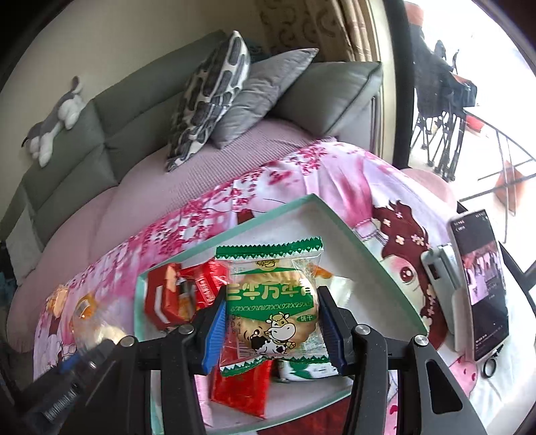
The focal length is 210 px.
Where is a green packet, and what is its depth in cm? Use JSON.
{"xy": [272, 298], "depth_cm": 10.0}
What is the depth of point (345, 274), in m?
0.22
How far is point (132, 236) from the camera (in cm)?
39.3
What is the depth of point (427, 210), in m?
0.24
